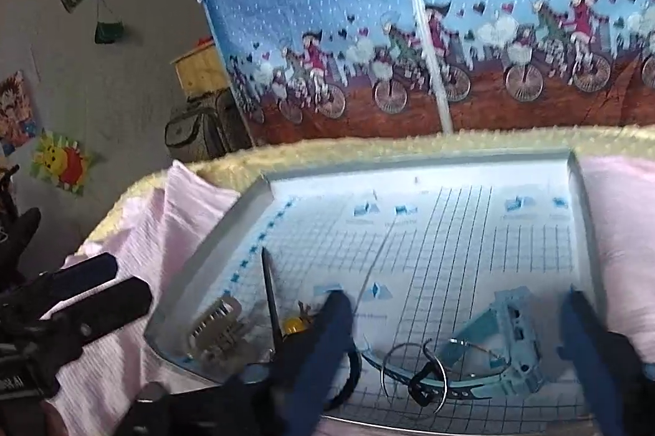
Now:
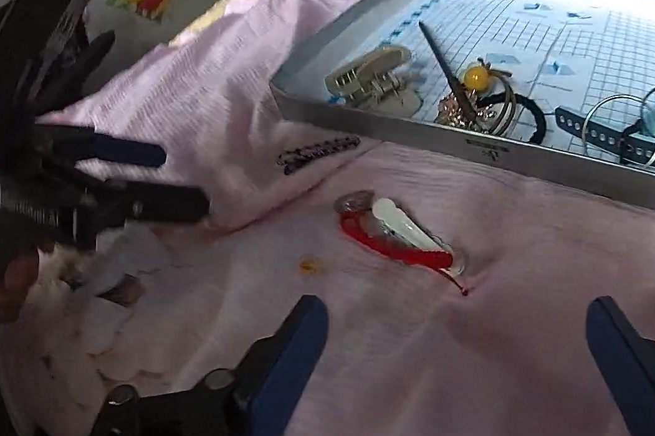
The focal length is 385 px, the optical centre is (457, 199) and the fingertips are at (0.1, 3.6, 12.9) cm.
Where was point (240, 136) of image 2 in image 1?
[133, 385]
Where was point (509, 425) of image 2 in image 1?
out of view
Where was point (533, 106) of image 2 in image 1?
[350, 347]
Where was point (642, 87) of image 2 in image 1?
[458, 296]
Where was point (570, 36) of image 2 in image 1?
[393, 243]
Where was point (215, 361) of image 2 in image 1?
out of view
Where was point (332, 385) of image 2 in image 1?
out of view
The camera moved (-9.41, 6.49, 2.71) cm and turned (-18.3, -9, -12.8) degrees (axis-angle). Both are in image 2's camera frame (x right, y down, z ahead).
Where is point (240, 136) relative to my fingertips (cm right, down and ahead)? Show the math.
Same point in image 1: (133, 385)
Lens distortion: too large to triangulate
Estimated depth ≈ 25.1 cm
Right of the camera ≈ -16.2 cm
Down from the camera ≈ -4.7 cm
From the fingertips = (right, down, depth) - fingertips = (-16.2, -4.7, 25.1) - (0.1, 3.6, 12.9) = (-16.3, -8.3, 12.2) cm
Between the fingers? no
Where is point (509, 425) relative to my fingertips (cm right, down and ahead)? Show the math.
Same point in image 1: out of view, so can't triangulate
Estimated depth ≈ 11.9 cm
Right of the camera ≈ 1.9 cm
Down from the camera ≈ 8.1 cm
From the fingertips = (right, down, depth) - fingertips = (1.9, 8.1, 11.9) - (0.1, 3.6, 12.9) = (1.8, 4.5, -1.0) cm
Between the fingers? no
